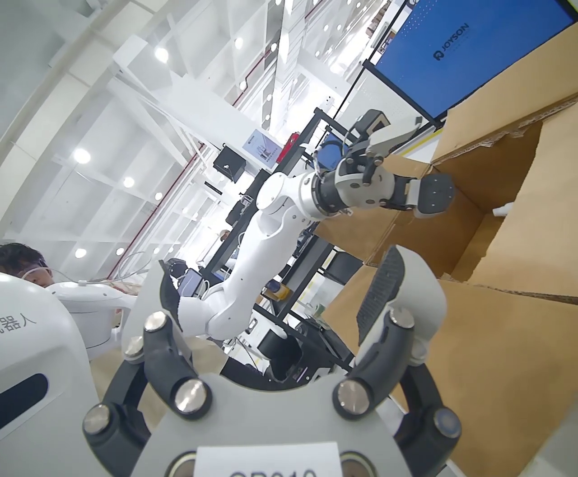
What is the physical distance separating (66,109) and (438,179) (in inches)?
186.55

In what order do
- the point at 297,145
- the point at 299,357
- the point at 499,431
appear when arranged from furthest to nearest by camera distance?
the point at 299,357 → the point at 297,145 → the point at 499,431

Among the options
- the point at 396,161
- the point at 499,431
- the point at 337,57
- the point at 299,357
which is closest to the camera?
the point at 499,431

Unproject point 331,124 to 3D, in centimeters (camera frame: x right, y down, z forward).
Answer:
(20.0, -47.2, 87.5)

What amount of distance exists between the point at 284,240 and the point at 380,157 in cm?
20.6

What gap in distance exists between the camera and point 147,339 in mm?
72

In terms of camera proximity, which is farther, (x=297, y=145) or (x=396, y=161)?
(x=297, y=145)

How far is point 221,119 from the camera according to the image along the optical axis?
12.250 feet

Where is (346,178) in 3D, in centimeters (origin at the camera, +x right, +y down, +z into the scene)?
(7.8, -7.4, 26.4)

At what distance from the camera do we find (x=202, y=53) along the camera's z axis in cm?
406.0

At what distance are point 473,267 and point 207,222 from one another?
5.85m

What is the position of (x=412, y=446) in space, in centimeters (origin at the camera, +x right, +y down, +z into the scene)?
(3.8, 5.9, 5.9)

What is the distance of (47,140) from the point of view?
2.94 metres

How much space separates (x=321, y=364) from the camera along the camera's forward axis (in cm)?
125.7

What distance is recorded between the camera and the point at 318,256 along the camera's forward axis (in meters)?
0.86

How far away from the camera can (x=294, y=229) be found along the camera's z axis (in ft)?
1.23

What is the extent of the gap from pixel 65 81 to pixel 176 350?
497.6 centimetres

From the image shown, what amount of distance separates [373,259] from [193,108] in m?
4.41

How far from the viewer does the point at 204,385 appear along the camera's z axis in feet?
0.20

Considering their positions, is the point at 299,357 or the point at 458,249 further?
the point at 299,357

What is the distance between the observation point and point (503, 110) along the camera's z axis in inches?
10.57

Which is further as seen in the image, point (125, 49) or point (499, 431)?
point (125, 49)

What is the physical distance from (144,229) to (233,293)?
5.86m
